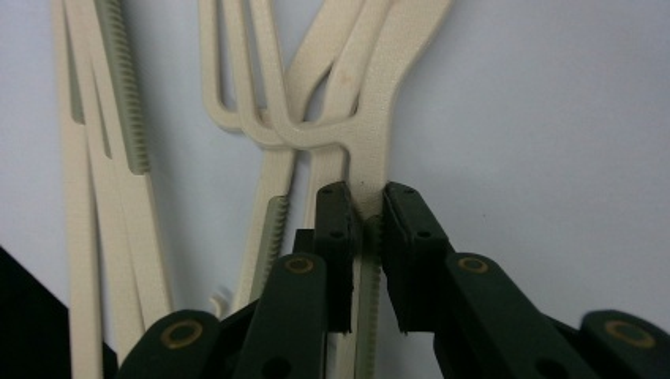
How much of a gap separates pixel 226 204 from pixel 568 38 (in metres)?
0.124

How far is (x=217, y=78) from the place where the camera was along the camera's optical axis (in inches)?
4.63

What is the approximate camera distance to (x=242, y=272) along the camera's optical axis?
0.401 ft

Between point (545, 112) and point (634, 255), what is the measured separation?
54mm

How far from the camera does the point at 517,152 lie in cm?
11.0

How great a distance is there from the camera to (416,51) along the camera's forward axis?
0.093 metres

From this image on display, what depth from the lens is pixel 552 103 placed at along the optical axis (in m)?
0.108

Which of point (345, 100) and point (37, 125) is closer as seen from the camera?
point (345, 100)

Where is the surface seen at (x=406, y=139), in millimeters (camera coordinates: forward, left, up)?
(114, -24, 16)

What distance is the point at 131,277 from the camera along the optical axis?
10.7cm

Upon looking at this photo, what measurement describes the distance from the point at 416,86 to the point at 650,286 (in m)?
0.099

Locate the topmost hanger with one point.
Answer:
(372, 138)

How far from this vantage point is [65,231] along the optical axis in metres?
0.132

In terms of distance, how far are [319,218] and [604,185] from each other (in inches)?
3.70

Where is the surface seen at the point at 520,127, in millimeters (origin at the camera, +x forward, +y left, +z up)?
(110, -60, 20)

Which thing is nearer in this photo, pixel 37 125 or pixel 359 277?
pixel 359 277

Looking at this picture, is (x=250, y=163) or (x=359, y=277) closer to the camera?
(x=359, y=277)

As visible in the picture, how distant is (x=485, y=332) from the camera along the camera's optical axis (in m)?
0.050
